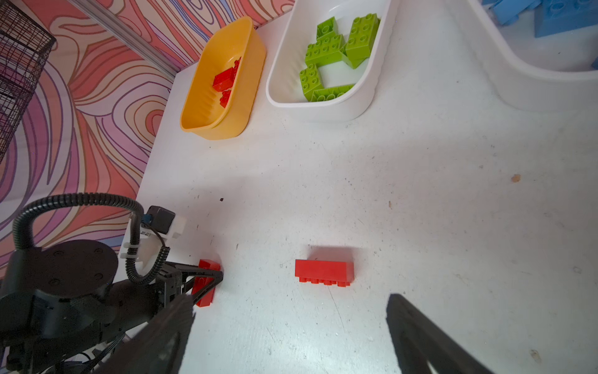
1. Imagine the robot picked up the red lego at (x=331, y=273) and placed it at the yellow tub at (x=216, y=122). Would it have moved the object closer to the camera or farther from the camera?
farther
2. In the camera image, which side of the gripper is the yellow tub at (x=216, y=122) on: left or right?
left
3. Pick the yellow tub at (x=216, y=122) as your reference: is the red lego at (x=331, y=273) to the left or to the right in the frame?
right
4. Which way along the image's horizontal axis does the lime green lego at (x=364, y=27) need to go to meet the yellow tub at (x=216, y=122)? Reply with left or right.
left
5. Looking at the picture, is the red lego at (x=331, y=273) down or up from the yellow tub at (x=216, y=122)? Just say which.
down
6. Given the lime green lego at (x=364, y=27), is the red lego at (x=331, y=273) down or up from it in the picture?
down
